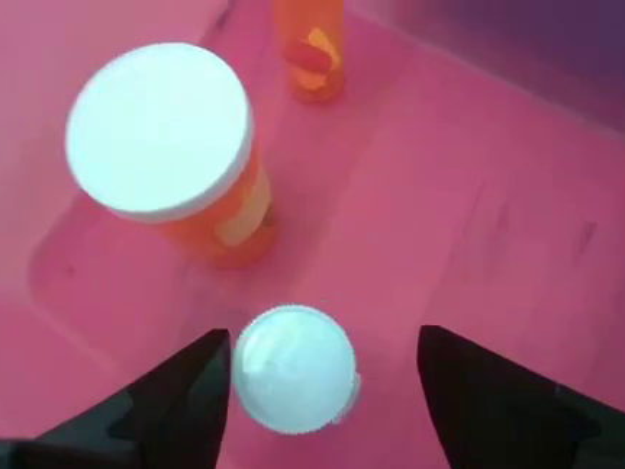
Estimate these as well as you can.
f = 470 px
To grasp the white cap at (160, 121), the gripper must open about 4.5 centimetres.
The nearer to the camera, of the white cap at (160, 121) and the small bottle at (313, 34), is the white cap.
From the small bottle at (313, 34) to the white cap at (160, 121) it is 7.0 centimetres.
